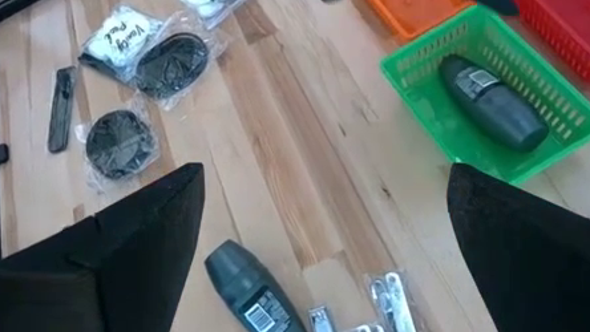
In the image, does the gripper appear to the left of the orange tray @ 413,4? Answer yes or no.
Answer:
Yes
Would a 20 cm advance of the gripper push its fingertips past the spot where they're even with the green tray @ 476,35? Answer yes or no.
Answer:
No
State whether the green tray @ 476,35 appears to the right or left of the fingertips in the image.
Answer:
Right
